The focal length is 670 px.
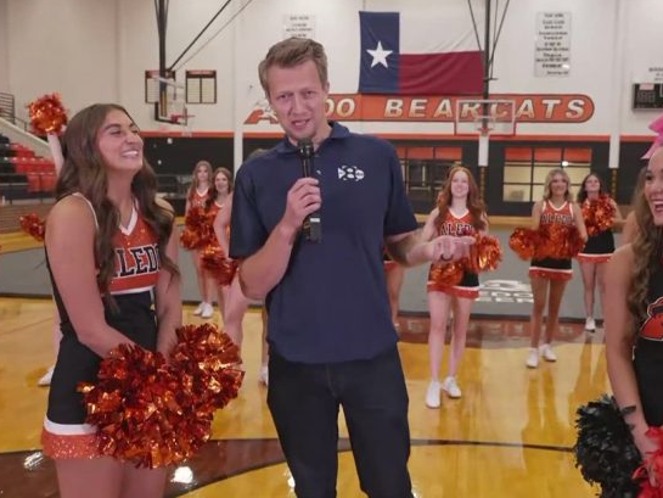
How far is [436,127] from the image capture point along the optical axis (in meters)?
18.5

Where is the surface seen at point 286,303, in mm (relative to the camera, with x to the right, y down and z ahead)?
(-118, 144, 1763)

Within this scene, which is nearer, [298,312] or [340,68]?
[298,312]

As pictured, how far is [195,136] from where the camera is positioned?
19.7 metres

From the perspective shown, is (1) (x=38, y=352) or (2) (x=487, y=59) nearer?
(1) (x=38, y=352)

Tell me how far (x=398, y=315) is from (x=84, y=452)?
5236mm

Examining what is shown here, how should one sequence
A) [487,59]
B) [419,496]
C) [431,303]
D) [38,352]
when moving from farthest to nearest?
[487,59] → [38,352] → [431,303] → [419,496]

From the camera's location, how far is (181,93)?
19.4 metres

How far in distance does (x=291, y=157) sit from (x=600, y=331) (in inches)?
206

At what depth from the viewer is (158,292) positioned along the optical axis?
2080 millimetres

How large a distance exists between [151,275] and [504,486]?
200 cm

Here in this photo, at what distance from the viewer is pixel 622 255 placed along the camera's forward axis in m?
1.84

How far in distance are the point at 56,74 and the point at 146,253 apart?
2010 cm

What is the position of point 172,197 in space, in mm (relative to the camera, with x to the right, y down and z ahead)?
(-4465, -1436, 19053)

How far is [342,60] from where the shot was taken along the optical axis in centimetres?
1859

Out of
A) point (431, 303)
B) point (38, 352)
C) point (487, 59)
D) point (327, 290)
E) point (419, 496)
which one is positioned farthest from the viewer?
point (487, 59)

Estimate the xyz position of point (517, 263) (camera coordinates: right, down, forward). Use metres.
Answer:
(3.09, 0.24, 10.89)

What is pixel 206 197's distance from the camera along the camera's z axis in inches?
260

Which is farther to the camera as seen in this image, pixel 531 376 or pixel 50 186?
pixel 50 186

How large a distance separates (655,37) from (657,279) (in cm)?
1749

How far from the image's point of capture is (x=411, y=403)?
436cm

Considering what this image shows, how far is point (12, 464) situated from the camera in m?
3.39

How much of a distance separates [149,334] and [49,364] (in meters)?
3.74
